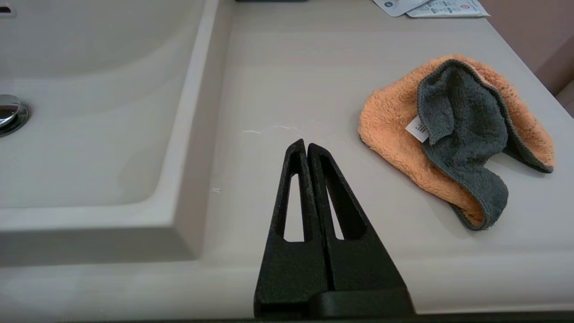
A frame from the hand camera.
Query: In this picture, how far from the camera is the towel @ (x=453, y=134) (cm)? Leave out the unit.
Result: 24.8
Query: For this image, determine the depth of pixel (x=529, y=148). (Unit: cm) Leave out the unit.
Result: 25.2
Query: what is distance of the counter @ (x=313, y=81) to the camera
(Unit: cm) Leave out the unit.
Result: 31.3
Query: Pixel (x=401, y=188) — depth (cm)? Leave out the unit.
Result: 24.5
